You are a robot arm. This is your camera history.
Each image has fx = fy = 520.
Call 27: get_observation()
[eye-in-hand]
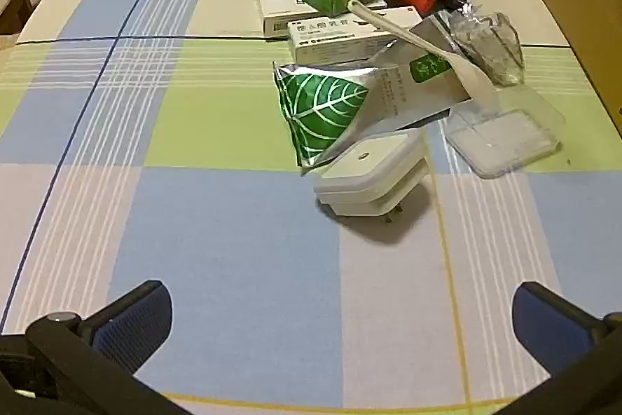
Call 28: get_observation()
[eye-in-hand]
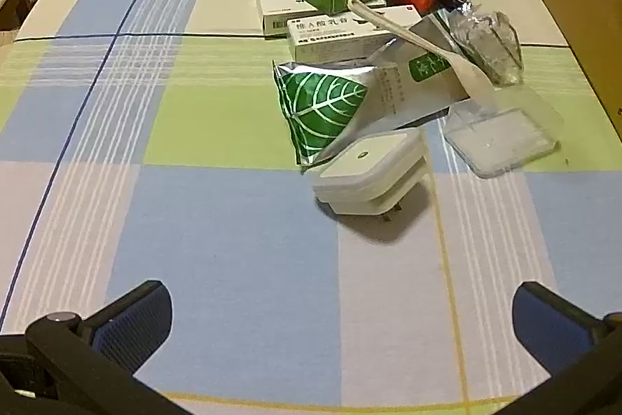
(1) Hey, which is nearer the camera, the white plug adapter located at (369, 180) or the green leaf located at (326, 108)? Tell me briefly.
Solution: Going with the white plug adapter.
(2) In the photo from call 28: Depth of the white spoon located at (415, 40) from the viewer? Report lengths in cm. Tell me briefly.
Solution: Depth: 42.2 centimeters.
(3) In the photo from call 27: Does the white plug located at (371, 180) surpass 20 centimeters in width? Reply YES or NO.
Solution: NO
